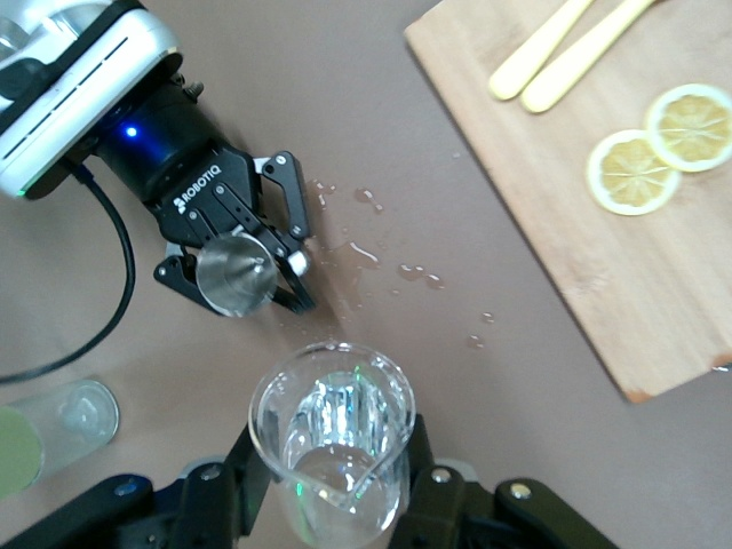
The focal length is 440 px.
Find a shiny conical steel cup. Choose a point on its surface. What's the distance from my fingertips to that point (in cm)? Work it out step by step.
Where the fingertips would meet: pixel (339, 437), depth ≈ 16.4 cm
Shiny conical steel cup: pixel (235, 268), depth ≈ 24.9 cm
Forward = object depth − fingertip depth = 24.9 − 16.4 = 8.5 cm
Right of the fingertips ≈ -6.4 cm
Down from the fingertips ≈ -6.4 cm
Total distance = √(forward² + right² + down²) = √(8.5² + (-6.4)² + (-6.4)²) = 12.4 cm
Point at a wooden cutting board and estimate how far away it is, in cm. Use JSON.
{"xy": [644, 280], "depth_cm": 31.2}
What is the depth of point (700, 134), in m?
0.29
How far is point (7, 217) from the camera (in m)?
0.45
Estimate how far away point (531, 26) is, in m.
0.31
